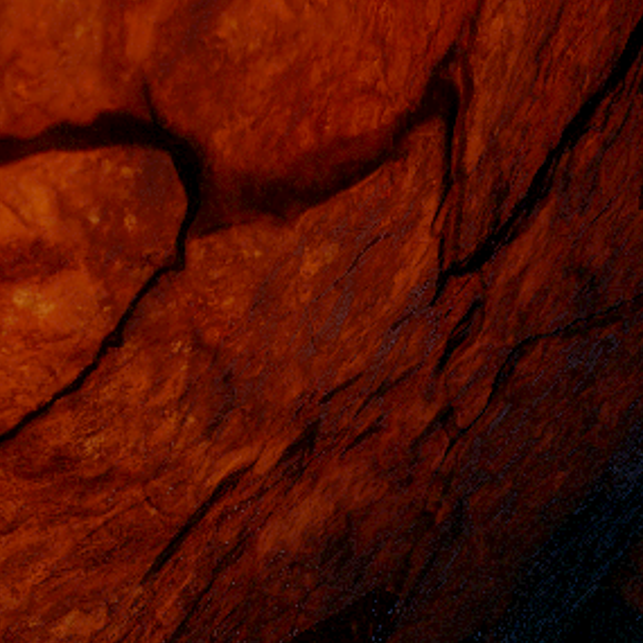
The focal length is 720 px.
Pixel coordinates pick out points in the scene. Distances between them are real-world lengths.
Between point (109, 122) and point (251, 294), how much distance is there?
0.34 metres

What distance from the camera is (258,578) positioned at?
1843 mm

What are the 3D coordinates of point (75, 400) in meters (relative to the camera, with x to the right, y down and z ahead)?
(-0.34, 0.11, 0.97)

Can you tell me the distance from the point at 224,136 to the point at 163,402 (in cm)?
41

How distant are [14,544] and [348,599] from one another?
1.38 m

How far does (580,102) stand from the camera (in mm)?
1668

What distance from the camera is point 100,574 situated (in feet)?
4.09

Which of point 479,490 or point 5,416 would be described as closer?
point 5,416

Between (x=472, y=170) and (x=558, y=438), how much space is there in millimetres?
1451

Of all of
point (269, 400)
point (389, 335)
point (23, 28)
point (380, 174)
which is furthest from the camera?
point (389, 335)

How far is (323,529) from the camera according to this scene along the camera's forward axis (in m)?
1.97

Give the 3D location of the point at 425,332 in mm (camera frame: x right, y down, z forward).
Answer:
(234, 35, 1726)

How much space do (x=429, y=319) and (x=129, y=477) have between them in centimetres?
83

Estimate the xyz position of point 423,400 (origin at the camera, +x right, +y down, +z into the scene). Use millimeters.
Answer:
(265, 222, 1970)

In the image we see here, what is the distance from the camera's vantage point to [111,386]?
3.28ft

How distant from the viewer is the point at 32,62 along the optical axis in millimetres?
769

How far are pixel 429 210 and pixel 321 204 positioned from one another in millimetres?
334

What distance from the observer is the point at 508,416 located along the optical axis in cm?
232

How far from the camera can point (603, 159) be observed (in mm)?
1878

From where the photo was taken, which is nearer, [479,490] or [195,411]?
[195,411]

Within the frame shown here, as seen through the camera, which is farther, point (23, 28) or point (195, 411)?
point (195, 411)

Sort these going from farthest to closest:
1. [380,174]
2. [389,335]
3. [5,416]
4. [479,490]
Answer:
[479,490]
[389,335]
[380,174]
[5,416]

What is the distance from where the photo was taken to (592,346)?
2406 millimetres
